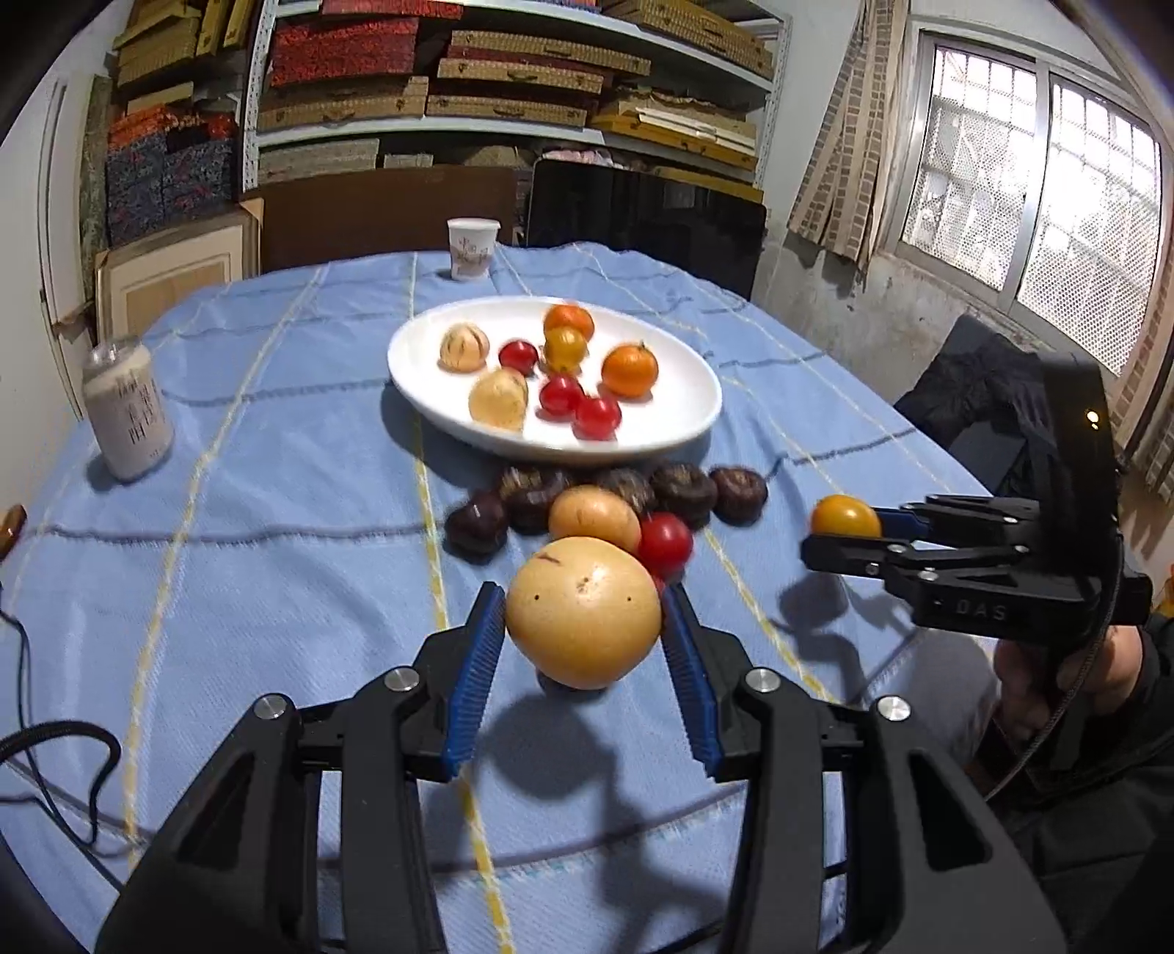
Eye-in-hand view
If the image is rotated 180 degrees, which side of the large pale yellow round fruit @ [582, 613] does the orange-yellow tomato @ [845, 516] end up on: right or left?
Answer: Left.
Wedging a spacer between the large pale yellow round fruit @ [582, 613] and the orange-yellow tomato @ [845, 516], should it be placed just left or right of the large pale yellow round fruit @ [582, 613] in the image?
Answer: Right.
